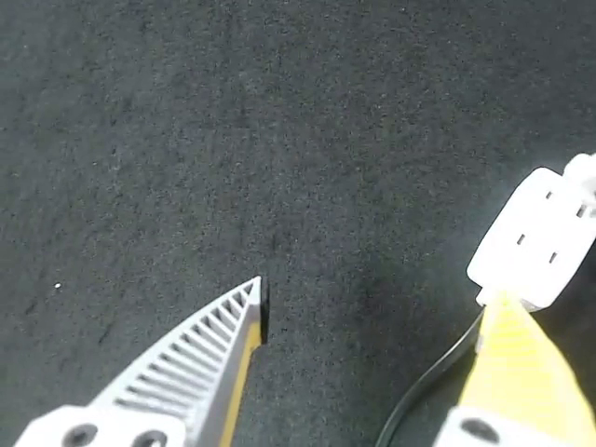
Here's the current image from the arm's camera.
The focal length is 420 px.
1. What's the z-distance of the surface at <332, 157> from the camera? In cm, please.
19.9 centimeters
2. Give an estimate of the distance between the surface at <332, 157> and the surface at <355, 217>. In cm, please.
3.1 centimeters
3. Taking depth into account, what's the distance between the surface at <337, 151> and the surface at <417, 23>? In cm, please.
8.1 centimeters
4. If I'm looking through this camera, how far away is the surface at <414, 111>? In cm, please.
20.0 centimeters
5. Can you tell how far the surface at <355, 217> is from the camera? In cm, please.
18.8 centimeters
6. Work out how far the surface at <343, 198> is from the camera's viewpoint. In cm, please.
19.2 centimeters
